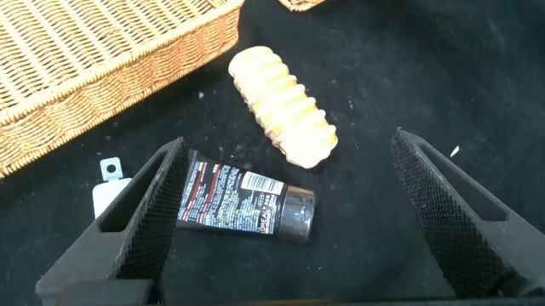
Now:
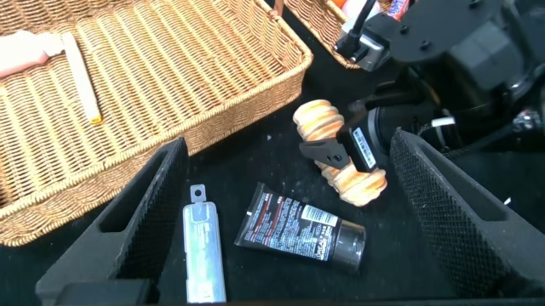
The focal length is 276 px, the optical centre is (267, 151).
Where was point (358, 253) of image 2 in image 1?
[307, 222]
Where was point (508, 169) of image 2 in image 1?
[457, 117]
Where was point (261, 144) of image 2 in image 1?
[191, 104]
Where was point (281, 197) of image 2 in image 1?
[217, 165]
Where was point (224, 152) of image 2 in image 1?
[145, 116]
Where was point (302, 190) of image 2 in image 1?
[243, 155]
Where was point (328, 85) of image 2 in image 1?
[270, 32]
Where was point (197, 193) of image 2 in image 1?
[111, 169]
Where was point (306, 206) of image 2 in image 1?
[247, 174]
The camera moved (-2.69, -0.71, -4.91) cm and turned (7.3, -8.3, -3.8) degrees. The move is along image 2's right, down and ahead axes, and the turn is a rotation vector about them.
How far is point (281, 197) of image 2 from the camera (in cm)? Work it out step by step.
Match in image 1: (217, 165)
Lens distortion: small
Without the rotation = (217, 165) rotated by (-7.3, 8.3, 3.8) degrees = (255, 198)
Parallax in x = 255 − 281 = -26 px
Pixels from centre = 255 − 267 = -12 px
Depth = (focal length × move right − pixels from centre × move ahead) / parallax = (276 × (-2.69) − (-12) × (-4.91)) / (-26) = (-742.44 − 58.92) / (-26) = -801.36 / (-26) = 30.8 cm
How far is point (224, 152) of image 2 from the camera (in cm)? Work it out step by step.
Match in image 1: (145, 116)
Lens distortion: small
Without the rotation = (145, 116) rotated by (-7.3, 8.3, 3.8) degrees = (192, 146)
Parallax in x = 192 − 224 = -32 px
Pixels from centre = 192 − 267 = -75 px
Depth = (focal length × move right − pixels from centre × move ahead) / parallax = (276 × (-2.69) − (-75) × (-4.91)) / (-32) = (-742.44 − 368.25) / (-32) = -1110.69 / (-32) = 34.7 cm
